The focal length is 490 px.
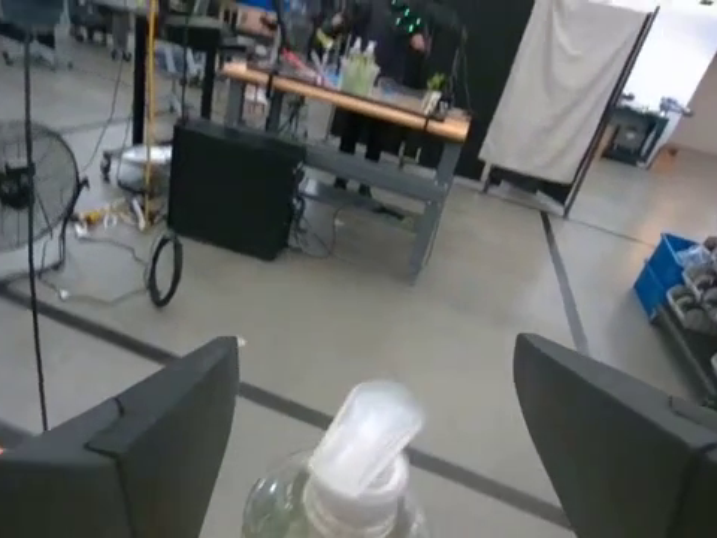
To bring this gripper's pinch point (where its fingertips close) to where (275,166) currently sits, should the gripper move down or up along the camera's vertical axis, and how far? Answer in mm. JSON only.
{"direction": "up", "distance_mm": 492}

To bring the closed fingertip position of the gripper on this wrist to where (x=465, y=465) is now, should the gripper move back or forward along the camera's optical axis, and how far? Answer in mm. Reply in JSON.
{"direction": "forward", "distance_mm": 1490}

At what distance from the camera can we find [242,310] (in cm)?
202.8

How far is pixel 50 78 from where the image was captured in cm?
433.6

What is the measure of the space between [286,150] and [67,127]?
2.077m

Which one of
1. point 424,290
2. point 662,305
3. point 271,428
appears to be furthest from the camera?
point 662,305

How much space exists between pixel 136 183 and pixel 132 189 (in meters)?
0.048

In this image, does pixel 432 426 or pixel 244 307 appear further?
pixel 244 307

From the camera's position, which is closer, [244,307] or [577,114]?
[244,307]

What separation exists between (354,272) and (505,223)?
1.836m

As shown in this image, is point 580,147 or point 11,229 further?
point 580,147

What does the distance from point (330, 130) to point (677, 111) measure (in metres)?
4.130

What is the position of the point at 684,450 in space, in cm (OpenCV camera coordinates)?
(4.2, 2.3, 6.3)

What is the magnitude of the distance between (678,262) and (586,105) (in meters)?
2.001

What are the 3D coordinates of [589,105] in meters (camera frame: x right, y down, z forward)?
(2.024, -1.437, 4.356)

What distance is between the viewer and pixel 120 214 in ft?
8.047

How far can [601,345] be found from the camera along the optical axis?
8.353 feet

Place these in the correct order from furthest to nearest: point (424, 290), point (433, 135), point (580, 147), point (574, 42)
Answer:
point (580, 147)
point (574, 42)
point (424, 290)
point (433, 135)

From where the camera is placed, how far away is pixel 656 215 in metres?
5.012

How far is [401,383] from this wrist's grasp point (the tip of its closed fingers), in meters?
1.829

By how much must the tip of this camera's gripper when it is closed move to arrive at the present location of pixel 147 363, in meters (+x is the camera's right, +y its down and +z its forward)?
(-0.729, 0.306, 1.510)

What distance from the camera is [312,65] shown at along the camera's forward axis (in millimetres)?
2537

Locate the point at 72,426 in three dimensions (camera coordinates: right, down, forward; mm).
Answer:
(-38, 21, 62)

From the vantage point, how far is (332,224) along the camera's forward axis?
2.925 meters

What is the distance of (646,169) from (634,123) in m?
0.760

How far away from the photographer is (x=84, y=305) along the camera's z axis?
1800 millimetres

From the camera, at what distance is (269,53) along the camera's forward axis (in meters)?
2.642
